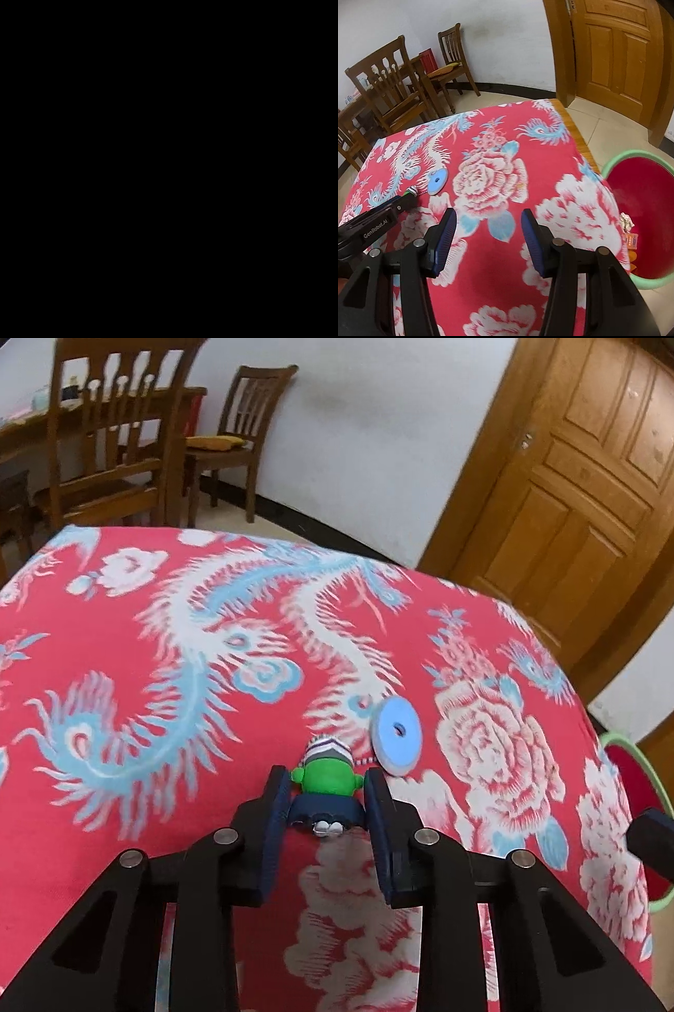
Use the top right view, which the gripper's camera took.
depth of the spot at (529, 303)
11.5 centimetres
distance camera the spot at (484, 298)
12.4 centimetres
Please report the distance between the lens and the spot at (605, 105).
116.9 centimetres
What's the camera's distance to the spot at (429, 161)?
27.7 centimetres
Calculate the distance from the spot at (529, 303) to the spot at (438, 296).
10.4 centimetres
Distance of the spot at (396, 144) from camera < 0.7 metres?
yes
